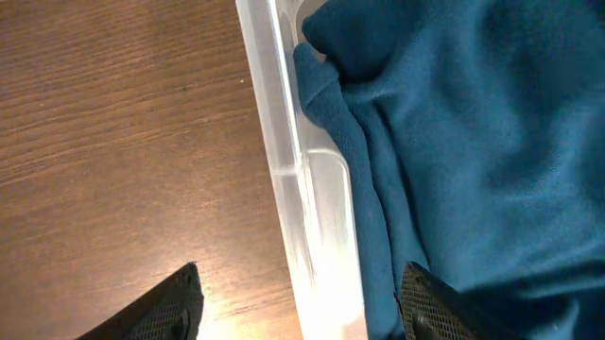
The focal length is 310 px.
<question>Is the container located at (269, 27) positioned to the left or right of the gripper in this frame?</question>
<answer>left</answer>
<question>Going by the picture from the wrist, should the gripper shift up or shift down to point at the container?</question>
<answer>up</answer>
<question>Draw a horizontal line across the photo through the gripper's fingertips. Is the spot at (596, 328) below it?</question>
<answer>yes</answer>
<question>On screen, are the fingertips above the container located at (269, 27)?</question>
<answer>no</answer>
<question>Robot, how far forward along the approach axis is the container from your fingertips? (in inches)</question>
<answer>5.8</answer>
